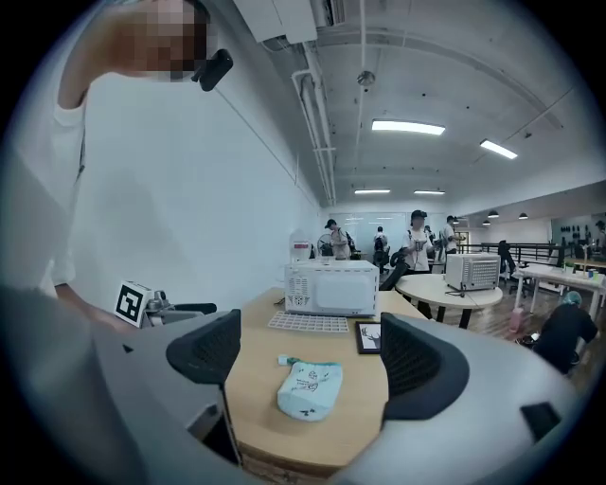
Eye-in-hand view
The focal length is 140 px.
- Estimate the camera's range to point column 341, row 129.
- 273.3 cm
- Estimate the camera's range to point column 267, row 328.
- 57.9 cm
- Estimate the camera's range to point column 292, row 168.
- 217.4 cm
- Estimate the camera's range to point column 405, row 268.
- 115.6 cm
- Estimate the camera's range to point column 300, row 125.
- 244.3 cm
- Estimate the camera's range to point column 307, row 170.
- 322.1 cm
